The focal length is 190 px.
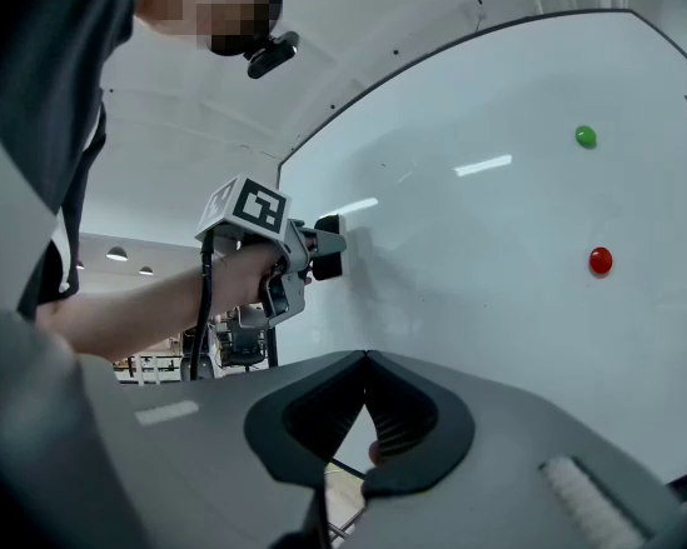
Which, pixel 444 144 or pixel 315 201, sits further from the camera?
pixel 315 201

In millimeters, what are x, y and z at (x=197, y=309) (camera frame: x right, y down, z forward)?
(-149, 37, 171)

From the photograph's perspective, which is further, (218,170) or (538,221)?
(218,170)

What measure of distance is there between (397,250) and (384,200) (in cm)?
9.4

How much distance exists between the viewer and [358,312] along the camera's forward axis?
0.330 metres

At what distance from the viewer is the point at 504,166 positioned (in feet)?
0.559

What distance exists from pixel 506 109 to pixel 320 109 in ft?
9.199

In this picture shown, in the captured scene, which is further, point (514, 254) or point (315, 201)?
point (315, 201)

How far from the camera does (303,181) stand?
49.8 centimetres

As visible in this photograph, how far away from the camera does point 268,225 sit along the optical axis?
0.187 metres

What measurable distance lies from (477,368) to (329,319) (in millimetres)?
271

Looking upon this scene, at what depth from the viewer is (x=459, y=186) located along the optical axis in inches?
8.49

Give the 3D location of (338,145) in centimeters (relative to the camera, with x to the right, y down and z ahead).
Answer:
(-1.9, -31.7, 40.9)

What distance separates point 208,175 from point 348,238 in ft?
12.668

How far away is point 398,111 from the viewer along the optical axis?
0.955ft

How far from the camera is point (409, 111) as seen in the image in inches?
10.75

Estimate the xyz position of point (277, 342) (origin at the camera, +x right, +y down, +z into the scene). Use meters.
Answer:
(-0.194, 0.197, 0.535)

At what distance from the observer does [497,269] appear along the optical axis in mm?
183

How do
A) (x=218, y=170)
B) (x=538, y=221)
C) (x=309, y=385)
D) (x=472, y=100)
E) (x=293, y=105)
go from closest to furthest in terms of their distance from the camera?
1. (x=309, y=385)
2. (x=538, y=221)
3. (x=472, y=100)
4. (x=293, y=105)
5. (x=218, y=170)

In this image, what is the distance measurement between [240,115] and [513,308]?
10.549 ft

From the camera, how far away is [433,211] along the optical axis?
0.798 ft

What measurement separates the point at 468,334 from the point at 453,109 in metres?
0.354

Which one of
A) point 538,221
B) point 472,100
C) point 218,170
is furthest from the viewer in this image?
point 218,170
